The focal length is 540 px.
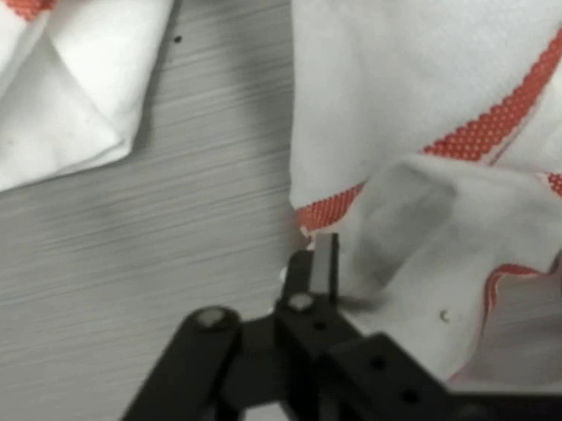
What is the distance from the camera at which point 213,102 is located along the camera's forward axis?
0.637 feet

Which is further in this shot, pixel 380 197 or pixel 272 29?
pixel 272 29

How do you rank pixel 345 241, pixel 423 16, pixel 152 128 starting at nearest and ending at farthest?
pixel 423 16 → pixel 345 241 → pixel 152 128

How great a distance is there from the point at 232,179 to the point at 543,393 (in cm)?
14.3

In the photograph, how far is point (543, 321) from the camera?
0.227 metres

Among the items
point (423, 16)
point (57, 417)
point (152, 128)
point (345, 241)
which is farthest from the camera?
point (57, 417)

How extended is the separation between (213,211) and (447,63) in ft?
0.387

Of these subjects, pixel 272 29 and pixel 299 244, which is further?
pixel 299 244

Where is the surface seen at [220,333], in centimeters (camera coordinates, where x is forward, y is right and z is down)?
(11.4, -1.2, 2.5)

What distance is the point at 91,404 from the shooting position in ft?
0.946

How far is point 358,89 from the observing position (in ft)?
0.483

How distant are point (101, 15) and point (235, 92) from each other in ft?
0.153

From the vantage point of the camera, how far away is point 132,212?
22.3 cm

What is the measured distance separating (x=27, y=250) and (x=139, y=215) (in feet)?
0.173

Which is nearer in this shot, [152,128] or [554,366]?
[152,128]

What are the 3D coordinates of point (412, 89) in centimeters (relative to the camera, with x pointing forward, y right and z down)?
(13.6, 3.4, -3.1)

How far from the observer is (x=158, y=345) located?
0.858ft

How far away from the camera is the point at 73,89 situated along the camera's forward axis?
0.189m

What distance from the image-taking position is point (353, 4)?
0.139 meters

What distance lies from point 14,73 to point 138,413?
0.125 metres

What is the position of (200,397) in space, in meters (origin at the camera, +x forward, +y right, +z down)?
(0.094, -0.013, 0.031)

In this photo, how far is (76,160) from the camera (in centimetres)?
20.4

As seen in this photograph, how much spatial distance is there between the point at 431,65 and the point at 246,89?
7.7cm
